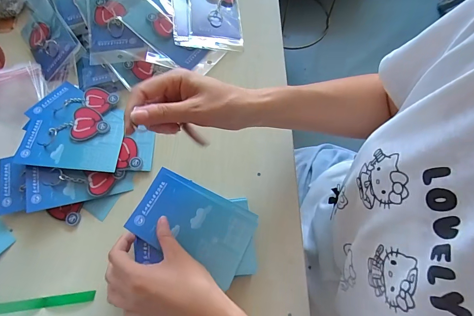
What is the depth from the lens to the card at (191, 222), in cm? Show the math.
Edge pixels: (145, 193), (245, 253)
Real size across the line of sight ≈ 13.7 cm
Size in pixels = √((245 − 145)² + (253 − 193)²) = 117 px
Focal length ≈ 300 px
Depth = focal length × real size / size in pixels = 300 × 13.7 / 117 = 35.1 cm
